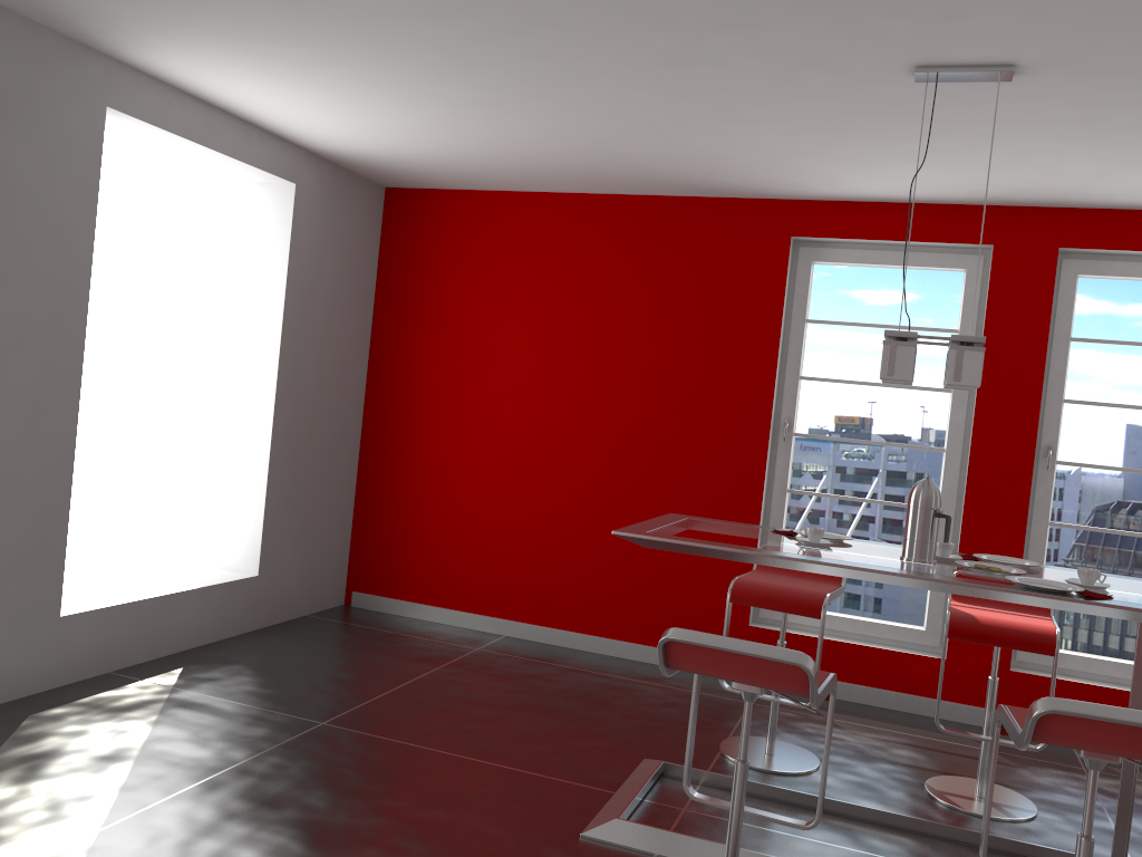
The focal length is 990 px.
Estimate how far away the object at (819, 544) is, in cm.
339.3
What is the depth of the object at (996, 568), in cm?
314.4
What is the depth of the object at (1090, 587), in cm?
301.6
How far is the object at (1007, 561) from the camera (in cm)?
339.6
